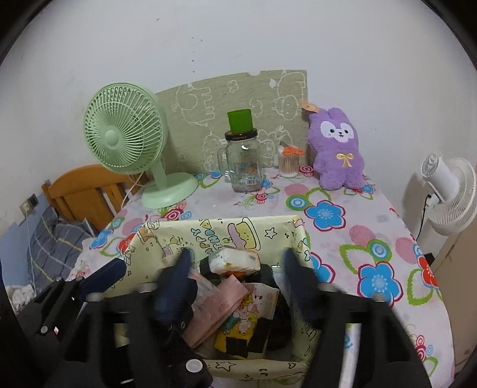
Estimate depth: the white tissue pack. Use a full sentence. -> Along the camera's viewing axis, the white tissue pack is 0.171 m out.
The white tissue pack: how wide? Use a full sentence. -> The physical width of the white tissue pack comes out to 0.026 m.
